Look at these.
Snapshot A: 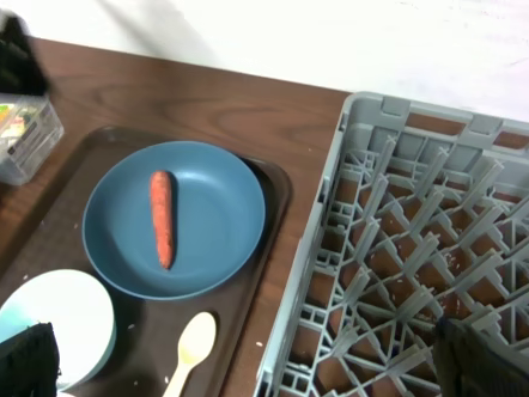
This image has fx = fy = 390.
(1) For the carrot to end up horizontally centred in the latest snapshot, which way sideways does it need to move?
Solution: right
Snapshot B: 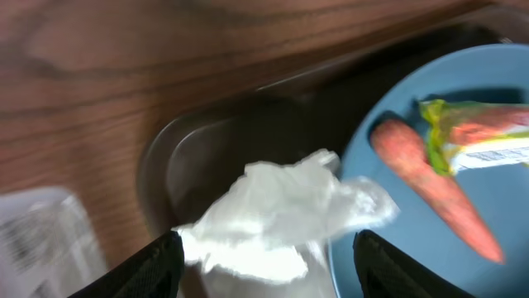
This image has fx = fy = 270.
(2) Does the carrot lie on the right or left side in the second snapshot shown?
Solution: right
